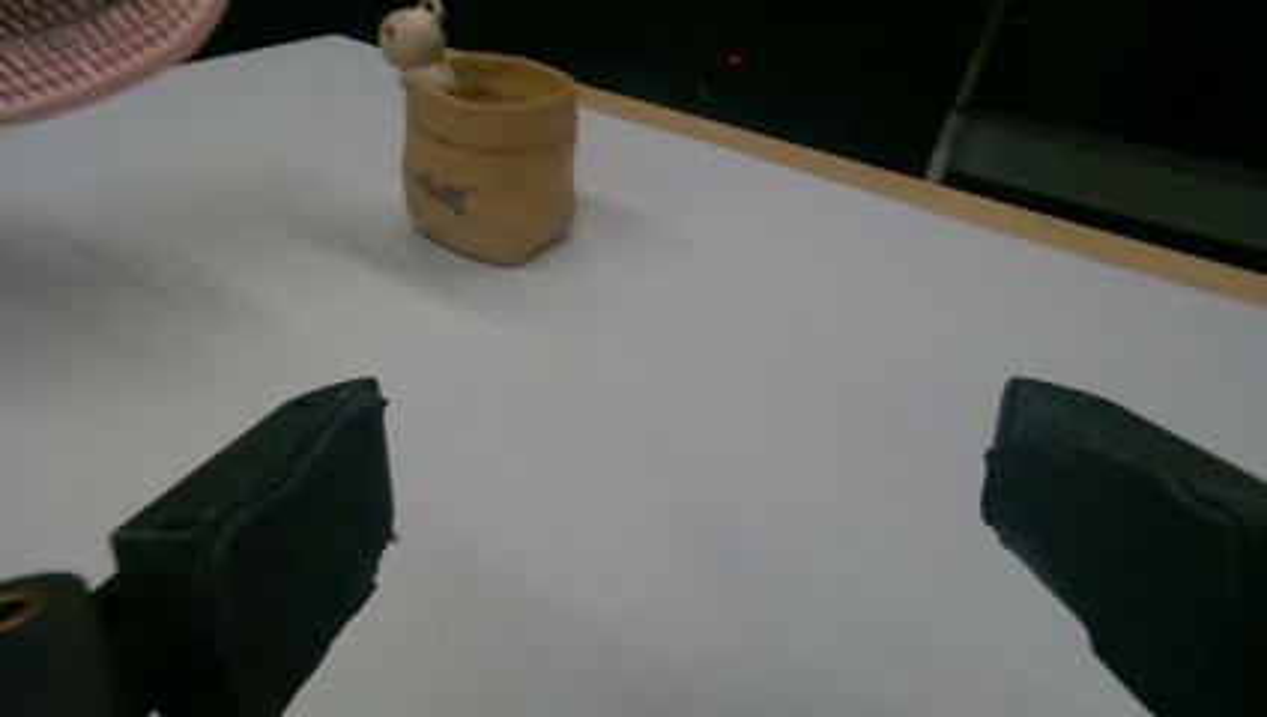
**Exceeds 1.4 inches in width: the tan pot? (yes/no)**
Yes

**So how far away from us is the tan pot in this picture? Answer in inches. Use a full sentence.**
The depth of the tan pot is 10.8 inches.

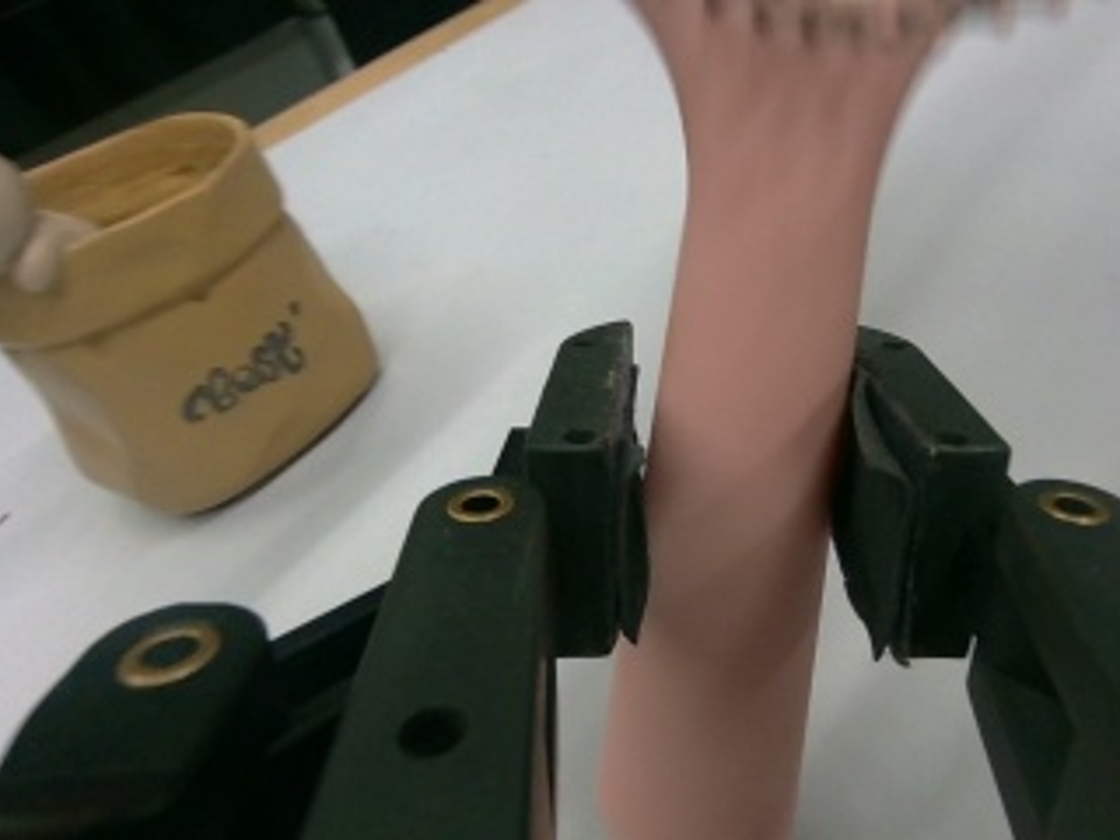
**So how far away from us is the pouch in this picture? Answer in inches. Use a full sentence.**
The depth of the pouch is 7.0 inches.

